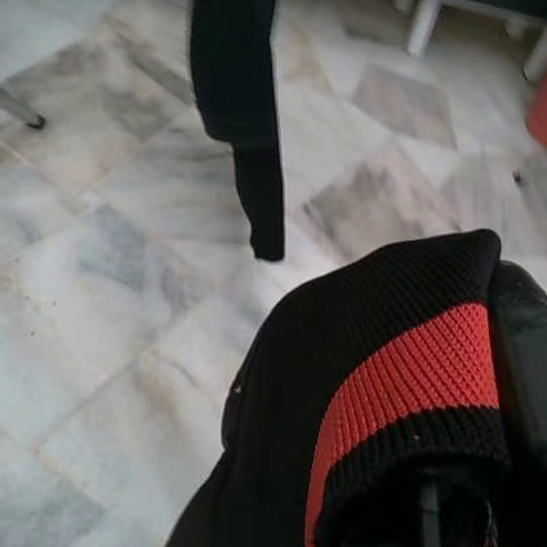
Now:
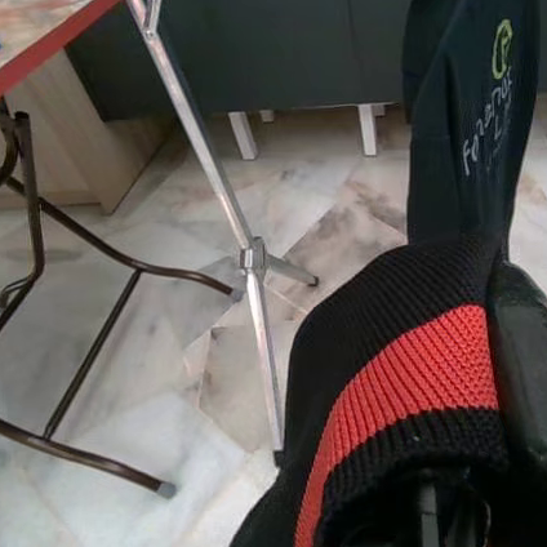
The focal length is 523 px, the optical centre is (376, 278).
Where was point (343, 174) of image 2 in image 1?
[101, 6]
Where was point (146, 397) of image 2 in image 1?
out of view
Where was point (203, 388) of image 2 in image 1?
out of view
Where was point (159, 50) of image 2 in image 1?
out of view
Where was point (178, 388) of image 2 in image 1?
out of view
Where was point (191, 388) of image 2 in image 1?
out of view
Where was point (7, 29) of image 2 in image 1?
out of view
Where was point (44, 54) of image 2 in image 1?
out of view
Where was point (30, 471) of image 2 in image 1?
out of view
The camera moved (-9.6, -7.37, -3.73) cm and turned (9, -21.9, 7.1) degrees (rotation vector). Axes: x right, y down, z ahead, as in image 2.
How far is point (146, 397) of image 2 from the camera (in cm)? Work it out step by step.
Same point in image 1: out of view, so can't triangulate
Depth ≈ 105.1 cm
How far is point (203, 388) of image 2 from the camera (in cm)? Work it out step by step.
Same point in image 1: out of view, so can't triangulate
Depth ≈ 105.1 cm
